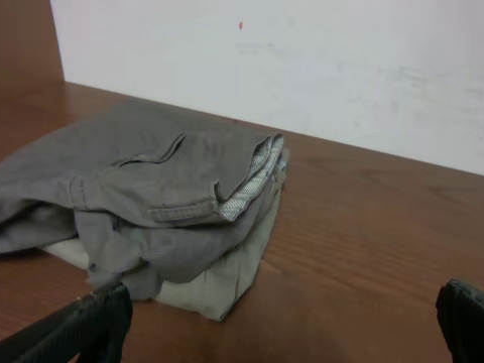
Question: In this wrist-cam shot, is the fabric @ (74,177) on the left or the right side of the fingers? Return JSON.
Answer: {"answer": "left"}

